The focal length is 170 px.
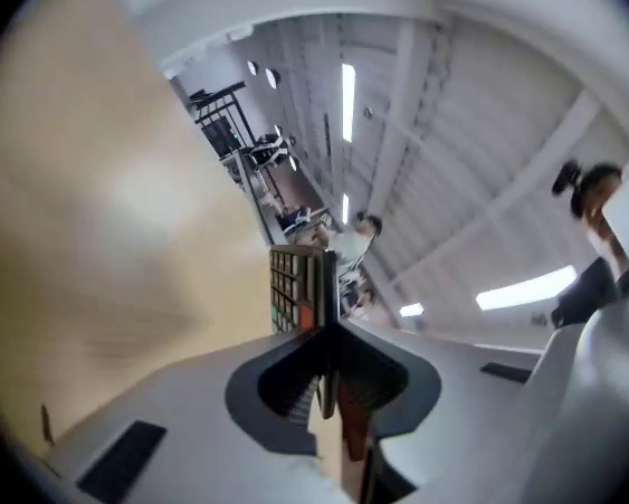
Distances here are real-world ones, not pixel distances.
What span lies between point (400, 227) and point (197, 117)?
4686 millimetres

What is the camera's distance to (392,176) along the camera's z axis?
2.708m

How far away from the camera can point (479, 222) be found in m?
1.410

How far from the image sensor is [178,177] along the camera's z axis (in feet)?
0.836

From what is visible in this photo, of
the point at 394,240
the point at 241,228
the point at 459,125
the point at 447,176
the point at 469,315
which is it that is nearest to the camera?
the point at 241,228

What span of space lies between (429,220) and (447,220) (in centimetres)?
37.8

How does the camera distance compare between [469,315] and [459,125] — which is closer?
[459,125]

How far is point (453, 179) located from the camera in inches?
67.17

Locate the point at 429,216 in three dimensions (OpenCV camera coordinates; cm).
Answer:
(195.6, -59.0, 246.3)

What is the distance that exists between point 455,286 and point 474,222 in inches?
59.40

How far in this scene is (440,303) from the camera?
9.908 ft

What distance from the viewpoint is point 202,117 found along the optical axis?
2.195 m

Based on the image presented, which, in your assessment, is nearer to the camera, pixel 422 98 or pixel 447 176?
pixel 422 98

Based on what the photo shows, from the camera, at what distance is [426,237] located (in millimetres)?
2768

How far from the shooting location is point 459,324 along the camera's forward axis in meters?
2.629

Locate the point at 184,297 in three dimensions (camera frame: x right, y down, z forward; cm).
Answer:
(-16.1, 5.9, 18.2)

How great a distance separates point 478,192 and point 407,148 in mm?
1299

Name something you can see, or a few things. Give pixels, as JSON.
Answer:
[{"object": "calculator", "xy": [299, 288]}]
